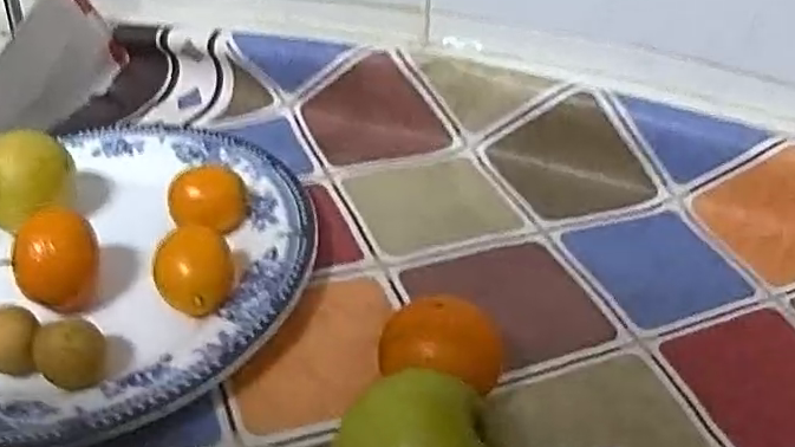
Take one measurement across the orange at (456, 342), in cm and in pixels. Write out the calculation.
True span ≈ 4.1 cm
Endpoints: (382, 327), (506, 353)
Apparent span = √((506 - 382)² + (353 - 327)²) = 127 px
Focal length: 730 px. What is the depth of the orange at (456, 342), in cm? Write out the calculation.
Distance = focal length · true span / apparent span = 730 · 4.1 / 127 = 23.6 cm
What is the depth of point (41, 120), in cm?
39.2
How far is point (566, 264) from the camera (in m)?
0.31
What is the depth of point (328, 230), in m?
0.33
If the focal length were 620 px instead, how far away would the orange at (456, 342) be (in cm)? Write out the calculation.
Distance = focal length · true span / apparent span = 620 · 4.1 / 127 = 20.0 cm
